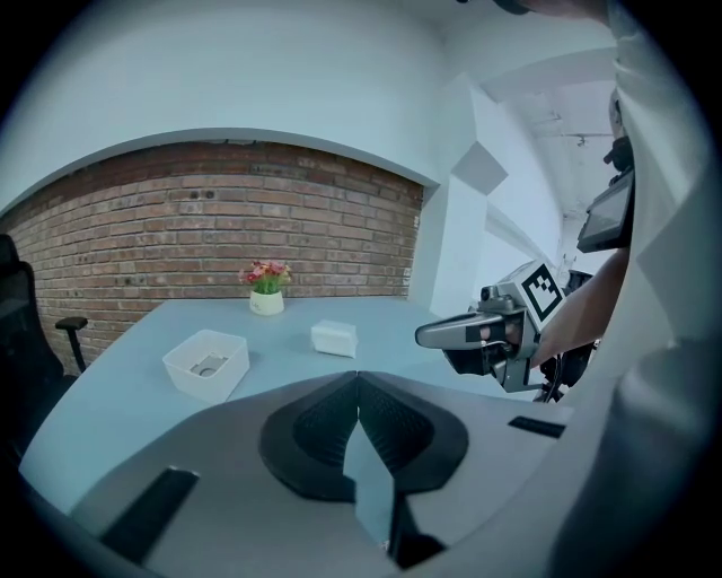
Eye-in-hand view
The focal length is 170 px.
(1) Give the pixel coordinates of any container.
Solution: column 208, row 365
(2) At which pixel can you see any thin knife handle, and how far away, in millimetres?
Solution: can't see any thin knife handle
